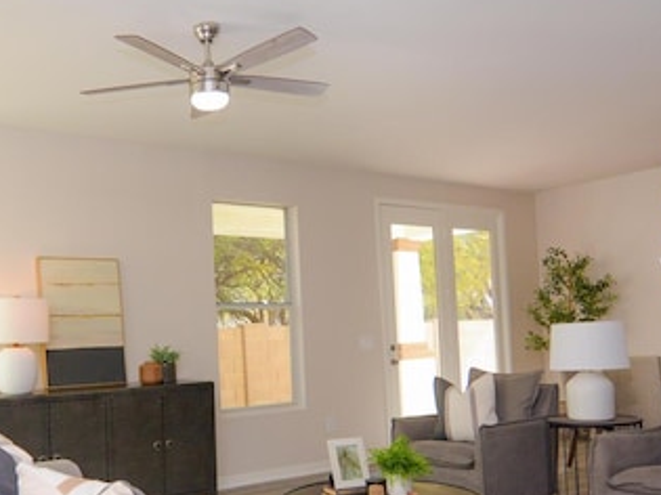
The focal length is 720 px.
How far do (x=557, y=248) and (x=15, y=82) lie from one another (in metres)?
6.11

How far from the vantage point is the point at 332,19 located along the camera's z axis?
3.56m

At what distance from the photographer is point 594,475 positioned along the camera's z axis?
13.1 feet

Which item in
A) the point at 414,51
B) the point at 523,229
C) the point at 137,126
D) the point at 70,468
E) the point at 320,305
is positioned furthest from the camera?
the point at 523,229

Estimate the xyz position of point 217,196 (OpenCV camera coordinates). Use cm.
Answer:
(-92, -41, 578)

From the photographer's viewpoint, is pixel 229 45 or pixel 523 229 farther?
pixel 523 229

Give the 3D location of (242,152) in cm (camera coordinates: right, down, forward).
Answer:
(-72, -76, 587)

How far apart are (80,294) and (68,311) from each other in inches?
6.2

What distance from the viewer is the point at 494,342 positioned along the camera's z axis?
25.8 feet

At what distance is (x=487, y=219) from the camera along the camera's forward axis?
799 cm

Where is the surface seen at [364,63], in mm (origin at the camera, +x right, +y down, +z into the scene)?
(160, -990, 4155)

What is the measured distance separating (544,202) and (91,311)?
5432 mm

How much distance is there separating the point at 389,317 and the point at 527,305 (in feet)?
6.54

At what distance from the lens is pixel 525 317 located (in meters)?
8.16

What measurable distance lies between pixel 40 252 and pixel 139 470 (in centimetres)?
163

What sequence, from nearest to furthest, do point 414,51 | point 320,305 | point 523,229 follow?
point 414,51, point 320,305, point 523,229

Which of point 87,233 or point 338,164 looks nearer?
point 87,233

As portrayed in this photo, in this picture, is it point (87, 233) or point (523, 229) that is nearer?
point (87, 233)

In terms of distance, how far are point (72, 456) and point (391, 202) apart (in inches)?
155

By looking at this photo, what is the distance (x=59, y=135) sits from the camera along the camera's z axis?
4.94 metres

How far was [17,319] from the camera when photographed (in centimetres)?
418

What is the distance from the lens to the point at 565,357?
4.55 metres

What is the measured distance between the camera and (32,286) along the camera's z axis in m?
4.68
